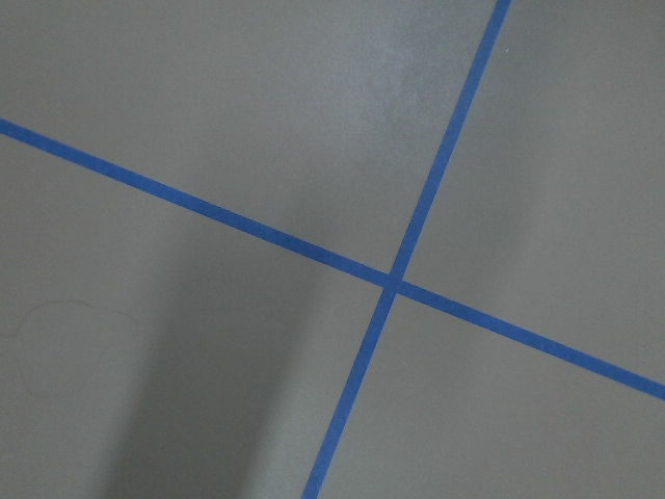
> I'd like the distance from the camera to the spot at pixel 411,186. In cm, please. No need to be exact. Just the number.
35
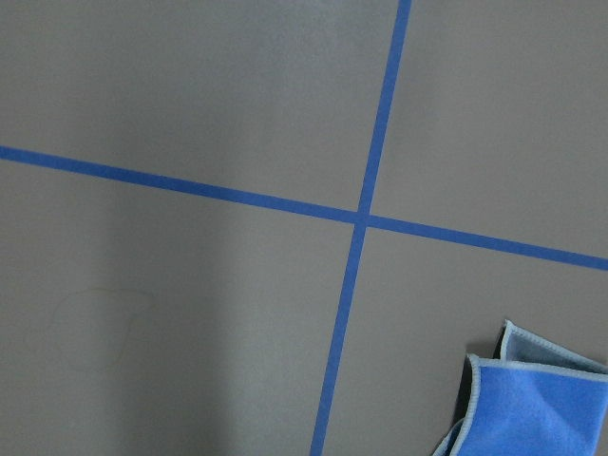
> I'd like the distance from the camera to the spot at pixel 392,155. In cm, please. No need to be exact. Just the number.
36
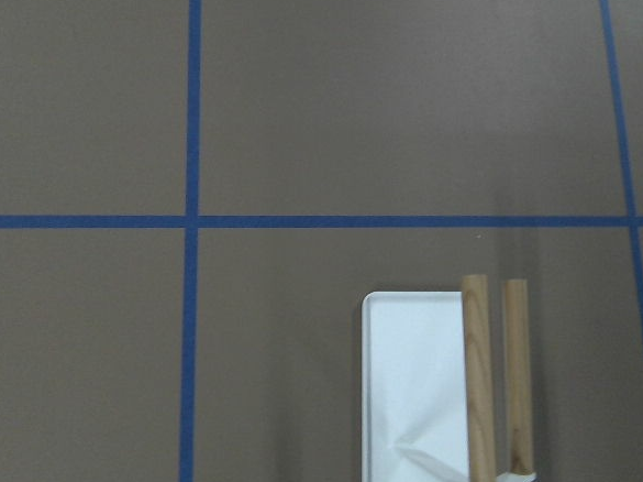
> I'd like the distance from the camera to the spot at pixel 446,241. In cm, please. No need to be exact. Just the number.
44
